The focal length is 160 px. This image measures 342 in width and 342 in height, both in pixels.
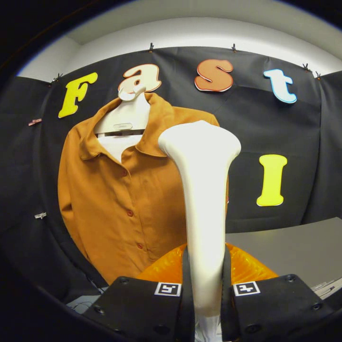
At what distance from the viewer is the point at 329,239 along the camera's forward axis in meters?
0.224

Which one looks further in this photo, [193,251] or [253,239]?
[253,239]

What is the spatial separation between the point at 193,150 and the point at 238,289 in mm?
118

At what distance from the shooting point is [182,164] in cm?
12.8

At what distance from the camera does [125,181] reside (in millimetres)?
311

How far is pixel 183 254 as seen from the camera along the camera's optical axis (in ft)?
0.360

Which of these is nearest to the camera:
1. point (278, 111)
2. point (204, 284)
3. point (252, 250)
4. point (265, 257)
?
point (204, 284)

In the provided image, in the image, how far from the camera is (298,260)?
0.209 m

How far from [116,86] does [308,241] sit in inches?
43.72

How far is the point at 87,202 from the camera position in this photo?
33.0 cm

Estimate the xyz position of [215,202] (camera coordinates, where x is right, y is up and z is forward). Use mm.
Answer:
(33, -28, 113)

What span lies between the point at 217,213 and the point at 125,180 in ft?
0.783

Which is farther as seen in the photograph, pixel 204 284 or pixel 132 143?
pixel 132 143

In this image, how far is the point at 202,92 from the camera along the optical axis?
652 mm

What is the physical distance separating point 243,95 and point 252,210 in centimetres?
67.5

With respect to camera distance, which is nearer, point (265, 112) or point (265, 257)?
point (265, 257)

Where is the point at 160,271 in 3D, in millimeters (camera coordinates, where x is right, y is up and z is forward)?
(-12, -79, 87)

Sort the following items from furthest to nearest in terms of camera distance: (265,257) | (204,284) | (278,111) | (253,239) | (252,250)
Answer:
(278,111) → (253,239) → (252,250) → (265,257) → (204,284)

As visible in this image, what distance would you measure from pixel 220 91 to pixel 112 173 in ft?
2.132

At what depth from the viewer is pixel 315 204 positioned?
1.996 feet

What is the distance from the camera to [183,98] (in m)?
0.664

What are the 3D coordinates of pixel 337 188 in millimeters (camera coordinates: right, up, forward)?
(916, -103, 484)
